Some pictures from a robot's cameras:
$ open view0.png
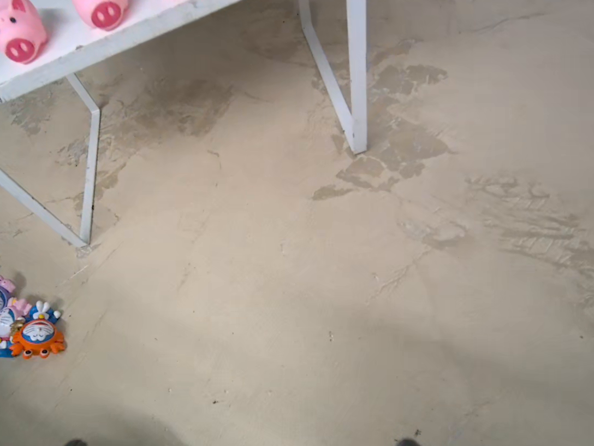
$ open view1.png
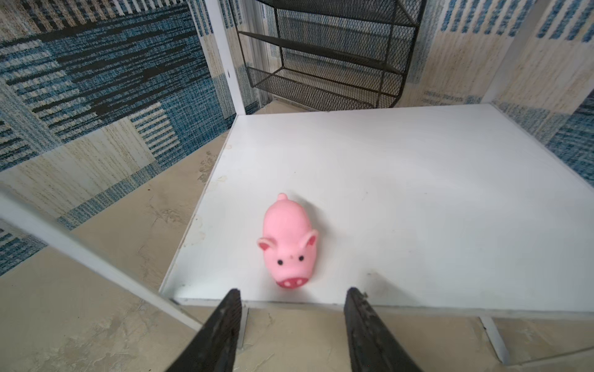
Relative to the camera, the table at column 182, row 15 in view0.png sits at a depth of 0.214 m.
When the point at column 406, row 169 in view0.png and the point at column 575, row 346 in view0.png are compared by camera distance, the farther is the point at column 406, row 169 in view0.png.
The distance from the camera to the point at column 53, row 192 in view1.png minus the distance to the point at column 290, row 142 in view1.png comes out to 0.178 m.
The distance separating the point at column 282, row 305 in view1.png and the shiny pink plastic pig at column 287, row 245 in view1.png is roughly 0.035 m.
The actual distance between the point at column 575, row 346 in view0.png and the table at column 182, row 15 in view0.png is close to 0.297 m.
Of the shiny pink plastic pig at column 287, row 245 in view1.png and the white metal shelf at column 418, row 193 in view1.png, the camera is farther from the white metal shelf.
